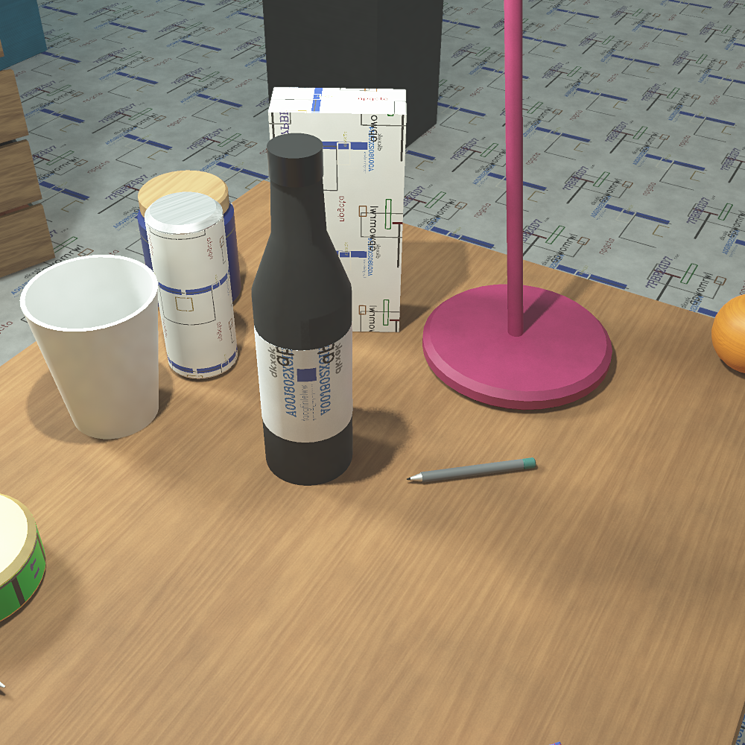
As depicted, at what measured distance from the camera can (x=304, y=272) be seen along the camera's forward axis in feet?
1.741

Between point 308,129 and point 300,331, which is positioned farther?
point 308,129

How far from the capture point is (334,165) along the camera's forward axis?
0.664 m

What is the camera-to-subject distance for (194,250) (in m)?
0.636

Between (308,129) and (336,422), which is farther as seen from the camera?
(308,129)

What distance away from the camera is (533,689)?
1.683 feet

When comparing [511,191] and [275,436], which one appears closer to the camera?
[275,436]

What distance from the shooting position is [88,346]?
59.4 cm

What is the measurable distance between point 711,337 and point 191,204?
42.0 centimetres

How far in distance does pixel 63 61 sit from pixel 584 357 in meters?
2.766

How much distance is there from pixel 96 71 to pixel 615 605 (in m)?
2.828

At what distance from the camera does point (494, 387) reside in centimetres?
68.0

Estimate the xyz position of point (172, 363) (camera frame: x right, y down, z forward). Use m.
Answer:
(-0.150, -0.006, 0.708)

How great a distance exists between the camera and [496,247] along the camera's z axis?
2188 millimetres

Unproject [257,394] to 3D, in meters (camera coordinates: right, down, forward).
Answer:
(-0.085, 0.016, 0.698)

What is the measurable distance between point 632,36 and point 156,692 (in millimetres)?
3196

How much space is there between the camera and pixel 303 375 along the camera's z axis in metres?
0.567
